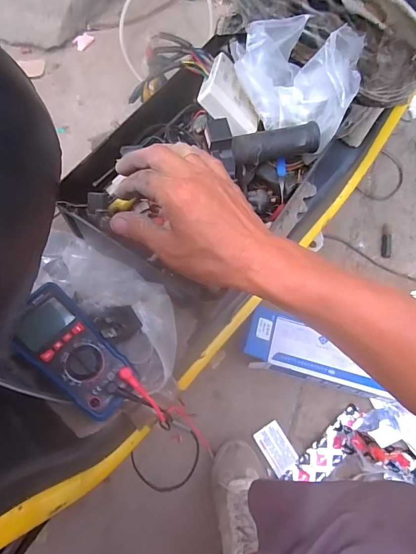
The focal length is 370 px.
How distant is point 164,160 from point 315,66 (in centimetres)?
25.1

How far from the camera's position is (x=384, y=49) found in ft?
1.384

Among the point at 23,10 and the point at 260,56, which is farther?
the point at 23,10

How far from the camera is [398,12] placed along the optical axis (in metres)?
0.385

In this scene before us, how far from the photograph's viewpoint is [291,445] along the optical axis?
717 millimetres

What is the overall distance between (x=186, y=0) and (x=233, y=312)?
1078mm

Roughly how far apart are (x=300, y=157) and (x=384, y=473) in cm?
61.0

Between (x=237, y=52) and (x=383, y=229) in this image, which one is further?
(x=383, y=229)

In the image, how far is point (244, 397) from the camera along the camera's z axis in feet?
2.436

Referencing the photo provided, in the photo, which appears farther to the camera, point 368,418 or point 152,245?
point 368,418

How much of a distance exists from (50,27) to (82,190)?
86.9cm

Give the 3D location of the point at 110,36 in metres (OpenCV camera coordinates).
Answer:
(-0.268, -0.666, 1.025)

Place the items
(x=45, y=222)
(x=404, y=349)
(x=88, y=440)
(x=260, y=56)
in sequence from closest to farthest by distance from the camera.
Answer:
(x=45, y=222)
(x=404, y=349)
(x=88, y=440)
(x=260, y=56)

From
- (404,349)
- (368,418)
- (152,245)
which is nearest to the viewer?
(404,349)

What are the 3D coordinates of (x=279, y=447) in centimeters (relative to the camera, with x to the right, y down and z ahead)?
(13.8, 32.7, 71.2)

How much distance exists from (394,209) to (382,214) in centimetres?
3.3

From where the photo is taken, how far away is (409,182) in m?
0.910

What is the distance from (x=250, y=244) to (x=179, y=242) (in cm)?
5.6

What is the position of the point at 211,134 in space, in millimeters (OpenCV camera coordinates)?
(3, -149, 387)

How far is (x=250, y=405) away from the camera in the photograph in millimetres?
739

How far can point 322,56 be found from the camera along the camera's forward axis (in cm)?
42.0

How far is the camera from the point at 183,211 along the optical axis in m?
0.285

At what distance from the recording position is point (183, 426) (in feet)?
2.352
